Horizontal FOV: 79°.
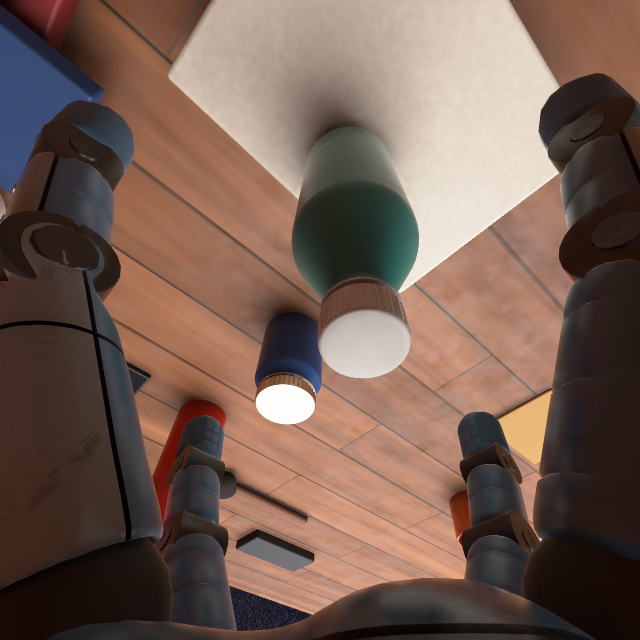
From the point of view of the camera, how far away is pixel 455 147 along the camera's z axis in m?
0.250

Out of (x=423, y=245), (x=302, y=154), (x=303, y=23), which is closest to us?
(x=303, y=23)

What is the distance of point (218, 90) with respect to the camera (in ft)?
0.771

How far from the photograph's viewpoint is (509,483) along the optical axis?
135 mm

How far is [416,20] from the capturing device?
21.2 centimetres

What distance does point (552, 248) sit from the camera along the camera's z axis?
38.7 cm

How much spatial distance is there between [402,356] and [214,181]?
0.988 ft

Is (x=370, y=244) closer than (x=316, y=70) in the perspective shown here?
Yes

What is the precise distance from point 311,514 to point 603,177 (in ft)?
2.462

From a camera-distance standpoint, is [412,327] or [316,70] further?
[412,327]

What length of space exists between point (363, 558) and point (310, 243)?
2.797ft

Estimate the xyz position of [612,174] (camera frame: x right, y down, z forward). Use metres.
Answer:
(0.050, -0.025, 0.067)

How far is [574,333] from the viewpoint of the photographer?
5.5cm

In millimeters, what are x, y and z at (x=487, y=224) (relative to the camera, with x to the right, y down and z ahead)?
(120, -69, 280)

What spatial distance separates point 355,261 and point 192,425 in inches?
3.96

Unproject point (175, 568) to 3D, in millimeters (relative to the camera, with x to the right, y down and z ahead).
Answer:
(-39, 68, 106)

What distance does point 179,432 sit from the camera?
0.488 m

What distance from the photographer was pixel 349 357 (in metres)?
0.119

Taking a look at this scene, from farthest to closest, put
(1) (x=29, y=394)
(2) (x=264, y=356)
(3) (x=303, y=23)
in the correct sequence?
(2) (x=264, y=356)
(3) (x=303, y=23)
(1) (x=29, y=394)

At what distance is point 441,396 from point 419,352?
0.284 ft

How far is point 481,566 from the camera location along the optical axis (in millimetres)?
105

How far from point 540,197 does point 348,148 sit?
0.248 m

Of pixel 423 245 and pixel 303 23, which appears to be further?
pixel 423 245
